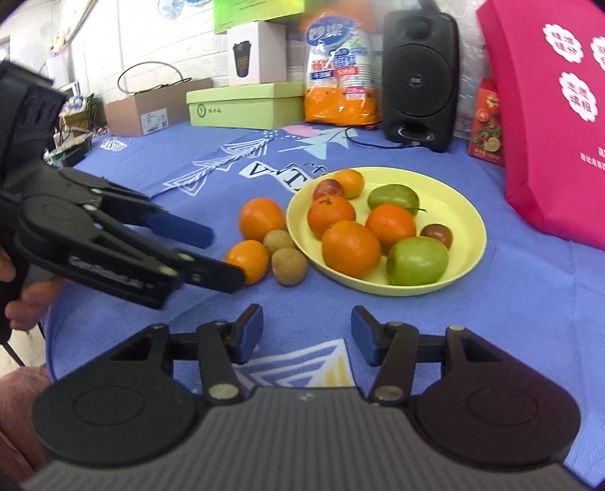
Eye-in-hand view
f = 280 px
The photo places the surface at (360, 26) at a depth of forty-three centimetres.
The distance from the camera to the surface at (399, 206) comes out to twenty-two centimetres.
The depth of the surface at (381, 176) is thirty-two centimetres.
